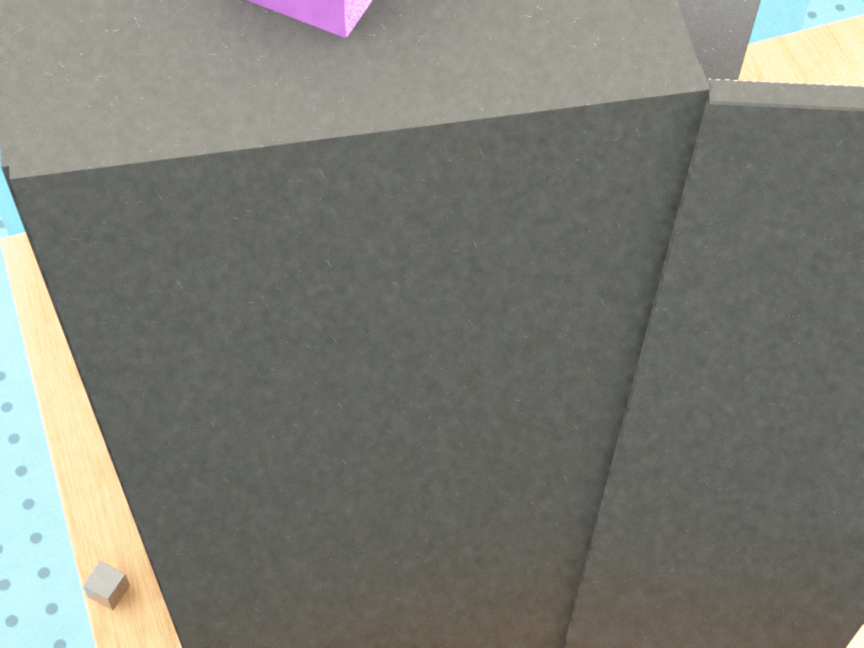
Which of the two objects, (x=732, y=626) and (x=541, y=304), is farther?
(x=732, y=626)

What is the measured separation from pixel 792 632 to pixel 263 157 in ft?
2.340

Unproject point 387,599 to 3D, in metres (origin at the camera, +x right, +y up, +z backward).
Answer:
(-0.032, -0.198, -1.079)

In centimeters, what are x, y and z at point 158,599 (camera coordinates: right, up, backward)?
(-23.0, -23.2, -126.3)

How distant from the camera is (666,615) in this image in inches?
45.21

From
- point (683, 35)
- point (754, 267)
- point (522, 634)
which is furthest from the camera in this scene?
point (522, 634)

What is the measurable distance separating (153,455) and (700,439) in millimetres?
323

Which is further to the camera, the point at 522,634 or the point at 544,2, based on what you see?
the point at 522,634

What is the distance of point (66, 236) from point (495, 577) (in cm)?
52.4

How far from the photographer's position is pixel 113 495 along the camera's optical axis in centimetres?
131.3

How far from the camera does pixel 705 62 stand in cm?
118.7

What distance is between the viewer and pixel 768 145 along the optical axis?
0.661 metres

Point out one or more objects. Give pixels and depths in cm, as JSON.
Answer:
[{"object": "block", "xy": [106, 585], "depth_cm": 124.2}]

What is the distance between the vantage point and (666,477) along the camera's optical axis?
0.945m

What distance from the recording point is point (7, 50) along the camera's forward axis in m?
0.648

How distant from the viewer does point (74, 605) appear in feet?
6.696

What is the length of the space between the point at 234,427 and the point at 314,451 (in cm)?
6.0

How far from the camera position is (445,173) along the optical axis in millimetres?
659
